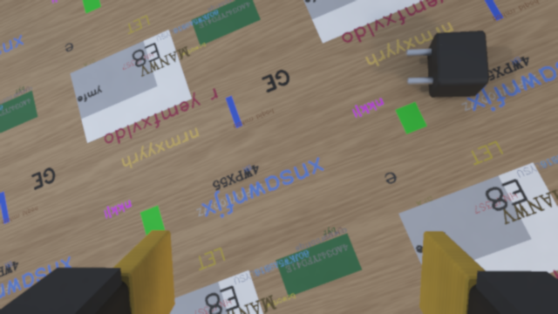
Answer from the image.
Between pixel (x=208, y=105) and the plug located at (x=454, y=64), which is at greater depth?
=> pixel (x=208, y=105)
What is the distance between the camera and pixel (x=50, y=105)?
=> 28.8 cm
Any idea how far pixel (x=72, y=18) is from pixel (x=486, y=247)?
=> 34.1 cm
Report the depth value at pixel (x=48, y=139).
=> 28.2 cm
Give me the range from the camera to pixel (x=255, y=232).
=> 24.3 cm
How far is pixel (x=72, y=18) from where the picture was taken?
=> 30.0 cm
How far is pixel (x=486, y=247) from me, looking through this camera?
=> 22.0 cm
